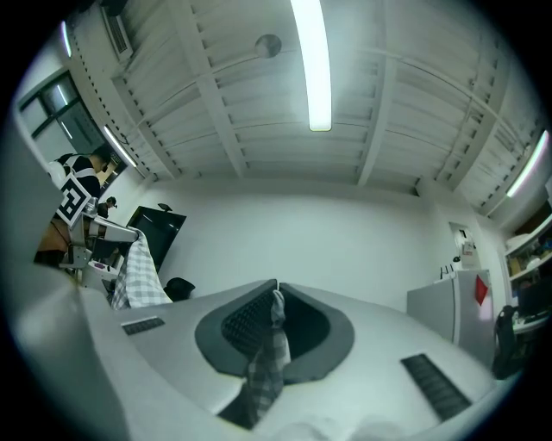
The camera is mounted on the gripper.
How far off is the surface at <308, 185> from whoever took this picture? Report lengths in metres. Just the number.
1.59
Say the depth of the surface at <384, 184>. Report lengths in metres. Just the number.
1.41
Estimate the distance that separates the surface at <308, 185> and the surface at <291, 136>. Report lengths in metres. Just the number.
0.63
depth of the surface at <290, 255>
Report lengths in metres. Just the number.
1.13
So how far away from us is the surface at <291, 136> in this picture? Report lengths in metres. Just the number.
1.37
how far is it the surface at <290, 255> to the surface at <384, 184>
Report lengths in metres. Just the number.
1.54
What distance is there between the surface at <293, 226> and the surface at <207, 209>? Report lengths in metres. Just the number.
1.19
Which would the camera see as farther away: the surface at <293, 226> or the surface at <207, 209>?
surface at <207, 209>
